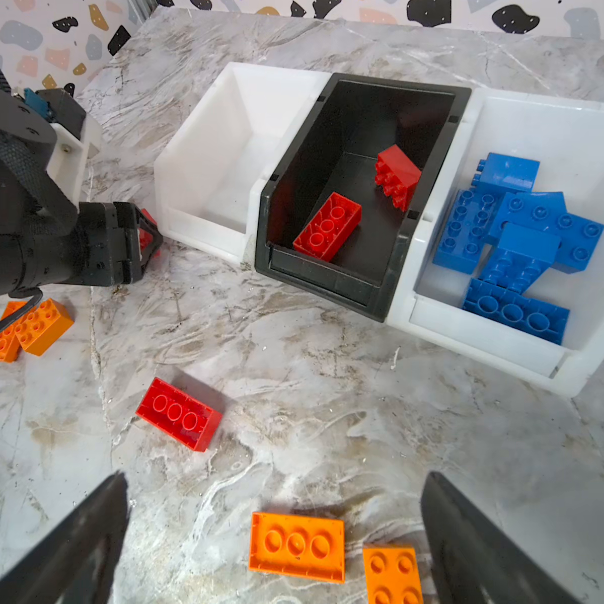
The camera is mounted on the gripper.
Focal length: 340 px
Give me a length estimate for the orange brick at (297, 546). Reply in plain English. Estimated 2.5 inches.
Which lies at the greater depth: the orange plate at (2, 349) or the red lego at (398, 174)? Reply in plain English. The more distant is the orange plate.
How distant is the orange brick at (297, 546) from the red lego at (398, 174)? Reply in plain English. I get 11.3 inches.
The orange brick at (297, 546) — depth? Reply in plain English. That's 9.0 inches.
